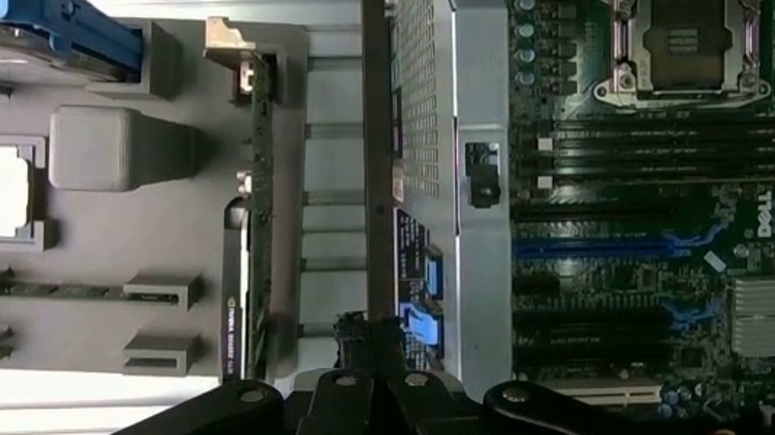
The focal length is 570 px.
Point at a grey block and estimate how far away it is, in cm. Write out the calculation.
Pixel: (108, 149)
Opposite edges: (122, 108), (122, 191)
Span in the image = 191 - 108 = 83 px
True span ≈ 2.8 cm
Distance from the camera = focal length × true span / span in the image = 570 × 2.8 / 83 = 19.2 cm
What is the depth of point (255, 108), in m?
0.257
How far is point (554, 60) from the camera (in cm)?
31.8
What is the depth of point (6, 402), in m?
0.345
